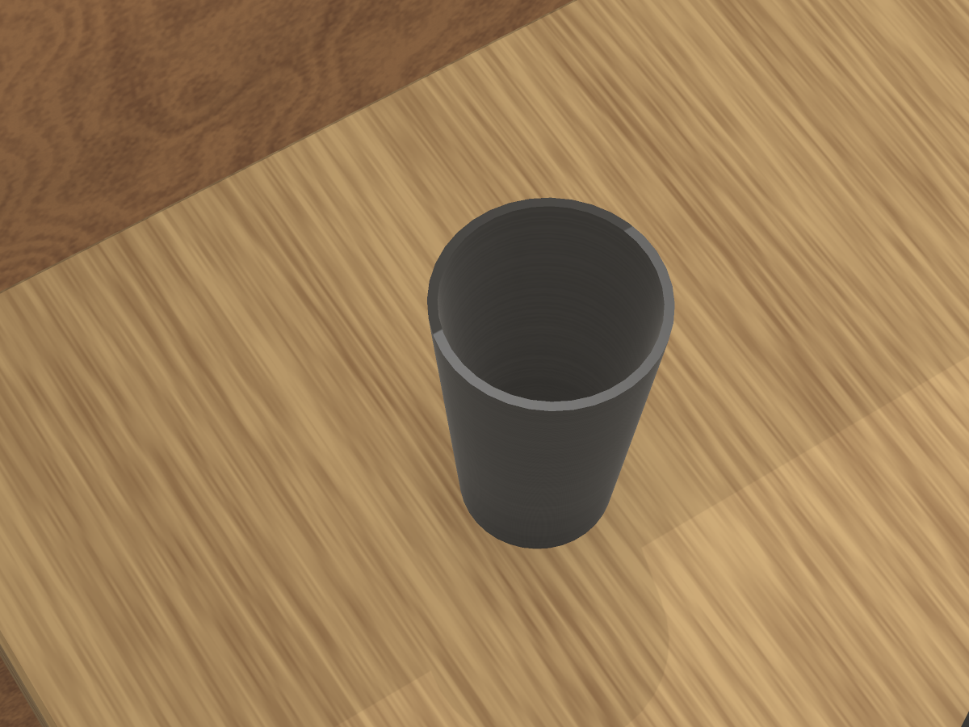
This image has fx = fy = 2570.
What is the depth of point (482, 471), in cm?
78.1
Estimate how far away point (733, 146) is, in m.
0.903
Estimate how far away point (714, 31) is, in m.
0.927
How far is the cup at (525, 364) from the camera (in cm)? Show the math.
Actual size ≈ 6.8 cm
Endpoints: (430, 330), (642, 408)
Size in the image = √((642 - 430)² + (408 - 330)²) = 226 px
Depth = focal length · actual size / size in the image = 2570 · 6.8 / 226 = 77.3 cm
